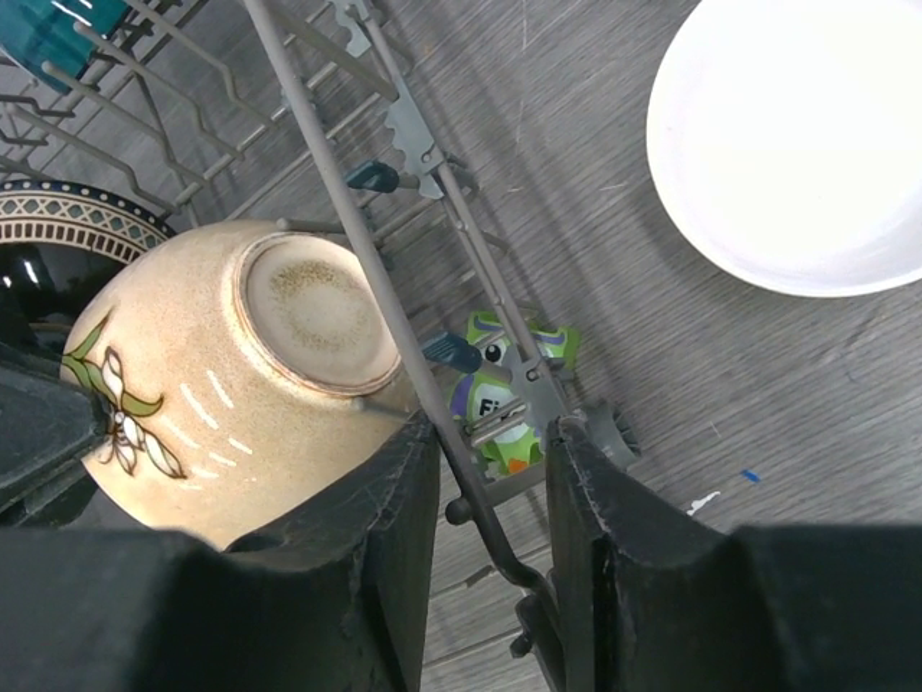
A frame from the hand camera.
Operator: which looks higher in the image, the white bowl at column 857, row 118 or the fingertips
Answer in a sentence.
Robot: The white bowl at column 857, row 118 is higher in the image.
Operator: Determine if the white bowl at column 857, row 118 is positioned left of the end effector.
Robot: No.
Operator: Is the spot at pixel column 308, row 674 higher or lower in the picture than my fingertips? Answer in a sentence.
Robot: The spot at pixel column 308, row 674 is lower in the picture.
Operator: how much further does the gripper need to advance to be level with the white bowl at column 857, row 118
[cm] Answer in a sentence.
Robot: The remaining forward travel before the fingers are even with the white bowl at column 857, row 118 is 11.0cm.
